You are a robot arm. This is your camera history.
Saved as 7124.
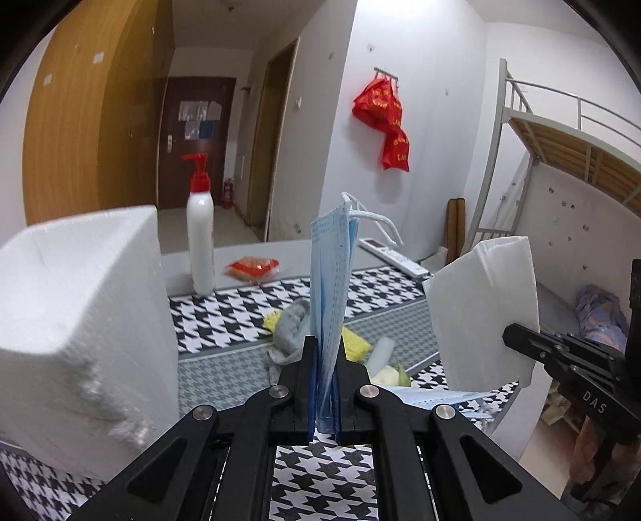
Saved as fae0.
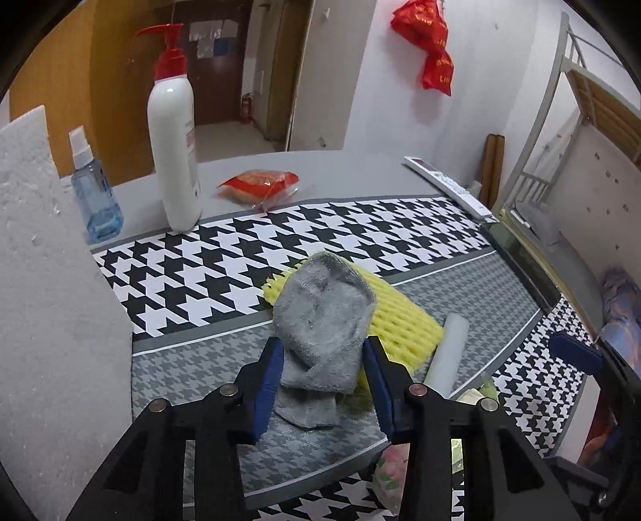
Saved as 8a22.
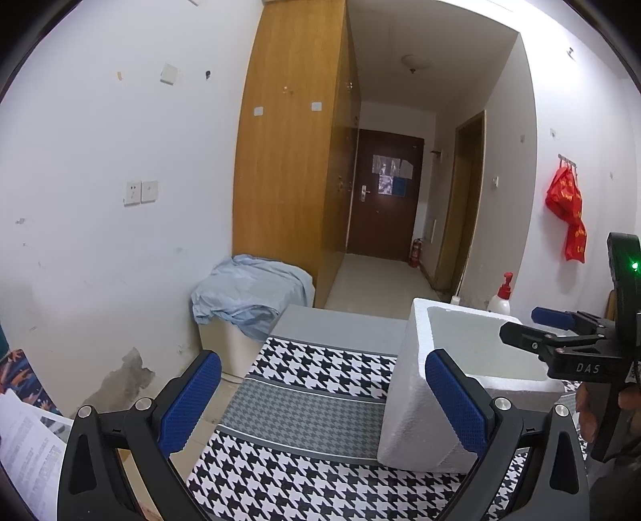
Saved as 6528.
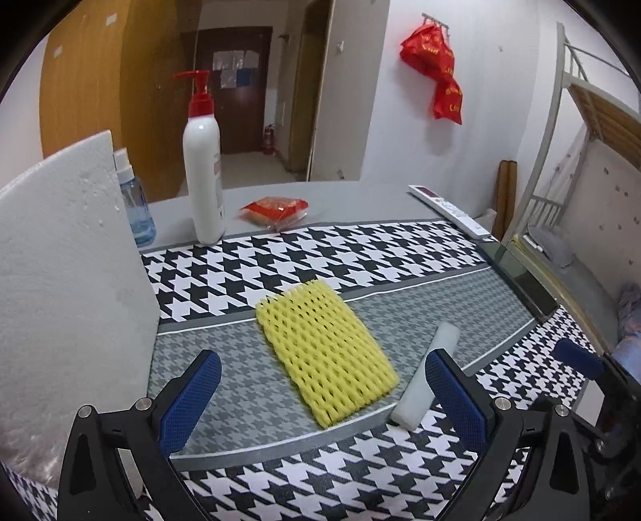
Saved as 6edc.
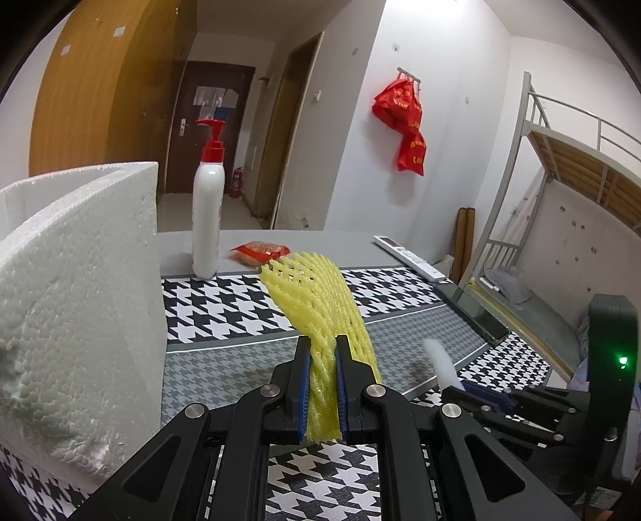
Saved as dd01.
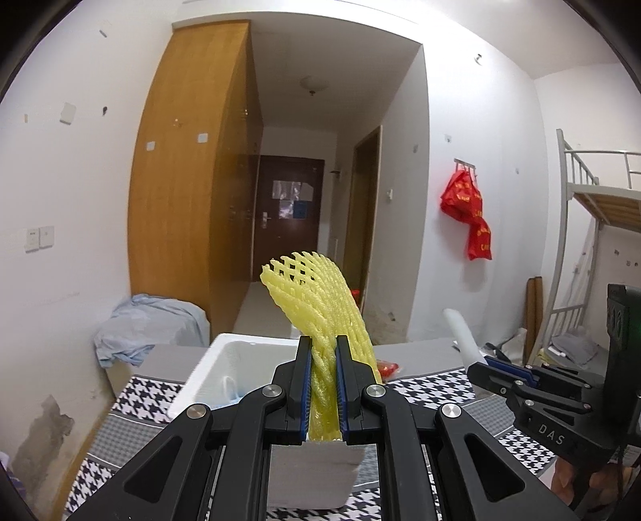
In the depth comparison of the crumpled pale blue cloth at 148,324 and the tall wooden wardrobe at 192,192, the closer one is the crumpled pale blue cloth.
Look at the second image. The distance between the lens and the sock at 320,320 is 129 mm.
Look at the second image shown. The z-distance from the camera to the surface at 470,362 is 167 mm.
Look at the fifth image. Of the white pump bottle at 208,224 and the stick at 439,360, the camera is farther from the white pump bottle.
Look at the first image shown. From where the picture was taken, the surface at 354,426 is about 66 mm away.
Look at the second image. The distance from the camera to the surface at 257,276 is 193 mm.
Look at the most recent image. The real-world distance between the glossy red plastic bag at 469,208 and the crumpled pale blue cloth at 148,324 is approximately 1951 mm.
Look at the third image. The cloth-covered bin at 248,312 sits 1101 mm from the camera.
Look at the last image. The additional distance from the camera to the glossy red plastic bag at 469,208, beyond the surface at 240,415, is 1229 mm.
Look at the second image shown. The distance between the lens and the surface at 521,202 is 1095 mm.
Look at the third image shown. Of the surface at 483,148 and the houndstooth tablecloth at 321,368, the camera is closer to the houndstooth tablecloth at 321,368.
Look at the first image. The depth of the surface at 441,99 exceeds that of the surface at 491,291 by 1241 mm.
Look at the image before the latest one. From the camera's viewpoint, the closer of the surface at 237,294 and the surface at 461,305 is the surface at 237,294.
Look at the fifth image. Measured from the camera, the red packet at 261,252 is 352 mm away.
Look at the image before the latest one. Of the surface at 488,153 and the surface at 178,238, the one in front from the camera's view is the surface at 178,238.
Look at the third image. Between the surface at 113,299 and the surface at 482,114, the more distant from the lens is the surface at 482,114.
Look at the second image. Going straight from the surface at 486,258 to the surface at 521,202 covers 1382 mm.
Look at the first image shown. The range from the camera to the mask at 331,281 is 98 mm.
